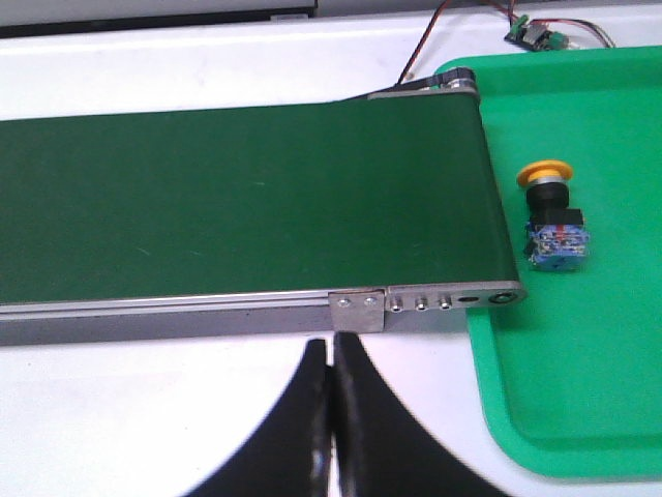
Does aligning the hand with the bright green tray at x=569, y=359 involve moving right?
Answer: Yes.
In this picture, how far from the camera is the small circuit board at x=528, y=35?
Answer: 0.463 meters.
Is the small circuit board at x=528, y=35 rightward of where the gripper currently is?
Answer: Yes.
What advance is still needed to bring the fingertips level with the bright green tray at x=569, y=359?
Answer: 0.178 meters.
Need the vertical delta between the gripper's pointing axis and the small circuit board at x=528, y=35 in tool coordinates.
Answer: 0.080 meters up.
